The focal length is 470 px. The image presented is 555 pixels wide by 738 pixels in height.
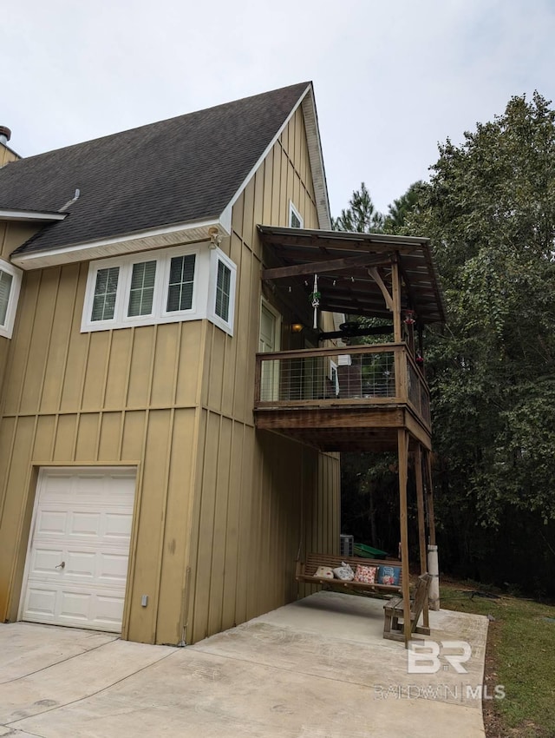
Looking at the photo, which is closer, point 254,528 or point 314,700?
point 314,700

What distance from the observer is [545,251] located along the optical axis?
1230 cm

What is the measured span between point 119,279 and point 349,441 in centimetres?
512

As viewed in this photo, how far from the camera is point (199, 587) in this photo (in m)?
5.91

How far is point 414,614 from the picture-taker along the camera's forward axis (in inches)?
259

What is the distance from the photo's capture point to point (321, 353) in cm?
765

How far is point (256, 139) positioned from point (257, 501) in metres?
6.65

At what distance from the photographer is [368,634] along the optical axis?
6684mm

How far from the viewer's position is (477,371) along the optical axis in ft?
40.3

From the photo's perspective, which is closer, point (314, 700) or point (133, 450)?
point (314, 700)

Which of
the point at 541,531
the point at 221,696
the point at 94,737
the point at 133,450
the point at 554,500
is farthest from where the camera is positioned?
the point at 541,531

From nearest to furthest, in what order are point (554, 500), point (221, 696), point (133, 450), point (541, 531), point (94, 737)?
point (94, 737) → point (221, 696) → point (133, 450) → point (554, 500) → point (541, 531)

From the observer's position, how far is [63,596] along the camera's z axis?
6.51 metres

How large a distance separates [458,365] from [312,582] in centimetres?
858

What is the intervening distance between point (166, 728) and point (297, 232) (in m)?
6.84

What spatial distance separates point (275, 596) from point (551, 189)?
1109 centimetres

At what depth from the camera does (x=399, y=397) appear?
22.9ft

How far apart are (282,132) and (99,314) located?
18.9 ft

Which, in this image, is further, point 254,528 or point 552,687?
point 254,528

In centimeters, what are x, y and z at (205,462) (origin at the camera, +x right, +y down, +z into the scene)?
(-95, 124, 629)

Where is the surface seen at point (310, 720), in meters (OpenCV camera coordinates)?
(0.26, 2.83, 3.82)

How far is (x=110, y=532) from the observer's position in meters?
6.46

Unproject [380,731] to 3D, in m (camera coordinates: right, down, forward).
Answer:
(0.80, 2.81, 3.67)
